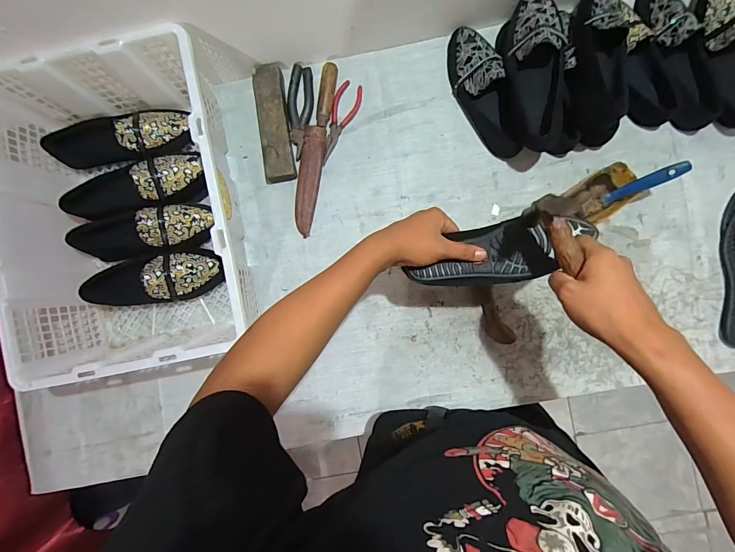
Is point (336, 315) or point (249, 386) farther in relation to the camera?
point (336, 315)

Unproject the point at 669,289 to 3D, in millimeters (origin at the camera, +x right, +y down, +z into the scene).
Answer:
(536, 24, 653)

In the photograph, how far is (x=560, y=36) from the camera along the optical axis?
1.854 ft

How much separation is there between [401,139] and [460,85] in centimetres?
13.8

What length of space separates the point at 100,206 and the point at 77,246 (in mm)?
87

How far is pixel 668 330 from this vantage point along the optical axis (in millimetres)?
343

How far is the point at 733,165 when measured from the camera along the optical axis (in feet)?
2.14

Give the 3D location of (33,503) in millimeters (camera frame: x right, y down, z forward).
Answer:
(-699, 476, 769)

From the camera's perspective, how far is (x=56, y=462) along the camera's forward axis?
2.313ft

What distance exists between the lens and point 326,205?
0.68 metres

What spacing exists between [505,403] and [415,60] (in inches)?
25.19

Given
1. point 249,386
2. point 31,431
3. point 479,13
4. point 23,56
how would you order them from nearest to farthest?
1. point 249,386
2. point 23,56
3. point 479,13
4. point 31,431

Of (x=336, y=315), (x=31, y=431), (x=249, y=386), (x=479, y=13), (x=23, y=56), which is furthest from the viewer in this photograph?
(x=31, y=431)

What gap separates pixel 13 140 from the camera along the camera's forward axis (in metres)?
0.60

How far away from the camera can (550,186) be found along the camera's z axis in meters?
0.67

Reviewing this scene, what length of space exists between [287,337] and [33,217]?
21.15 inches

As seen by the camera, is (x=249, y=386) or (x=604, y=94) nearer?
(x=249, y=386)

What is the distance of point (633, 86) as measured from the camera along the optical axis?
0.64 metres

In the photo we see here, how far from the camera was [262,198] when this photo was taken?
0.69 metres

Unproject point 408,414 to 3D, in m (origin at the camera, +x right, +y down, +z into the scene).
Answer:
(0.063, 0.210, 0.557)

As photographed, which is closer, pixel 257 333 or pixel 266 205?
pixel 257 333

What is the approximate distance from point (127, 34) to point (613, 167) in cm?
77.3

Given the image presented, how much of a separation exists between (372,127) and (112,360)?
580 millimetres
